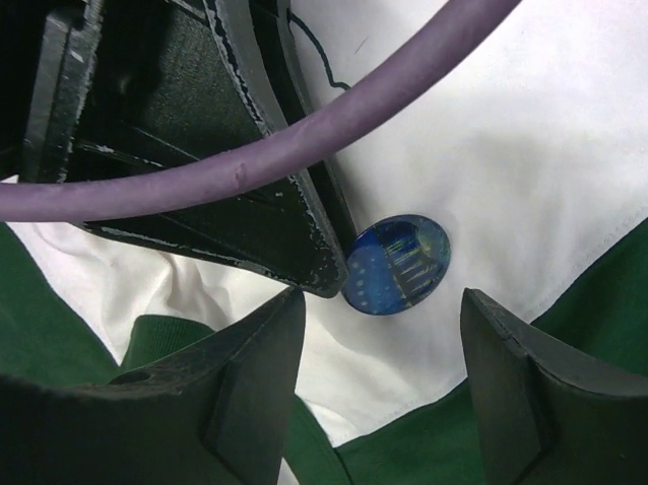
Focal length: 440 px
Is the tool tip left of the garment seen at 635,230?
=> yes
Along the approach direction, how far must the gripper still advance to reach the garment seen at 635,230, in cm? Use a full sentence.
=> For the fingertips to be even with the garment seen at 635,230, the arm must advance 1.9 cm.
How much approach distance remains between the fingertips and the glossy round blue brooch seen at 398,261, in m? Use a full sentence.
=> The forward distance from the fingertips along the gripper's pointing direction to the glossy round blue brooch seen at 398,261 is 0.017 m.
